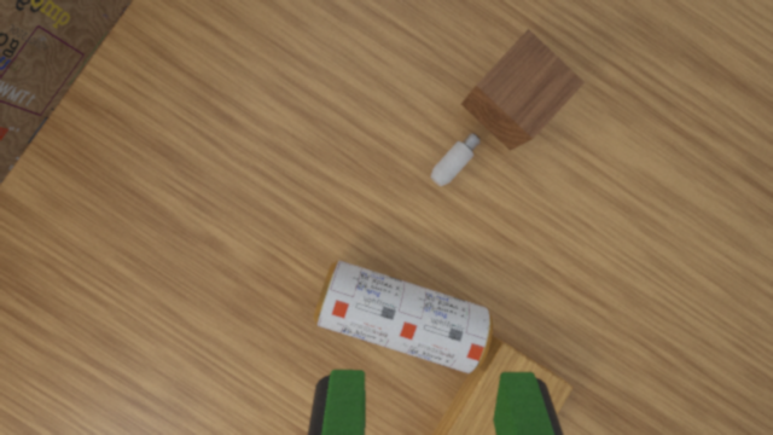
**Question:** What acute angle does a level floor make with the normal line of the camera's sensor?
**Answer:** About 87 deg.

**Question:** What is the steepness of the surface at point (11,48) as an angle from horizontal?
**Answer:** About 90 deg.

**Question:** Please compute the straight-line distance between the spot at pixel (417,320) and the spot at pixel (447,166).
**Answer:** About 12.8cm.

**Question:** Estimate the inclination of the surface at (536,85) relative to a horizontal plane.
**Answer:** About 0 deg.

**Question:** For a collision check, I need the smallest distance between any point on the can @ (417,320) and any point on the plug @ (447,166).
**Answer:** About 8.5cm.

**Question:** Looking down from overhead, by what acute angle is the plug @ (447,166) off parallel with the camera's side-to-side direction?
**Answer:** About 48 deg.

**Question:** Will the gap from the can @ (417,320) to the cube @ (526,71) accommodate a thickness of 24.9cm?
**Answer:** No.

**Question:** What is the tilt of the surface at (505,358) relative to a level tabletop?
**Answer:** About 0 deg.

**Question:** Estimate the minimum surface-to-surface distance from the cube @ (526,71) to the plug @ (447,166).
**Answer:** About 1.4cm.

